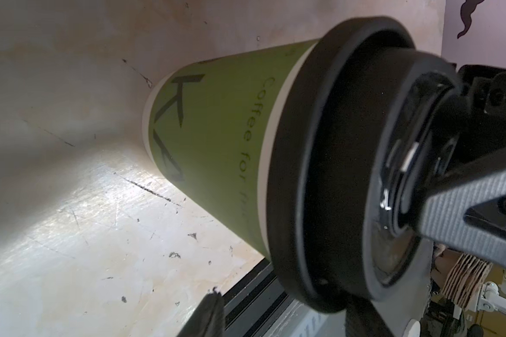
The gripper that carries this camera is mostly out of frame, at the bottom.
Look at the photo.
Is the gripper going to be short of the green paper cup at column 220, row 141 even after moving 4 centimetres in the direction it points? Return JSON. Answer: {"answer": false}
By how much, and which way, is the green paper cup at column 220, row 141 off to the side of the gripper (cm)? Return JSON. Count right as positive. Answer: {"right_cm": -1.8}
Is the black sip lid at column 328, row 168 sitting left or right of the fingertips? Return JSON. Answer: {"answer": "right"}
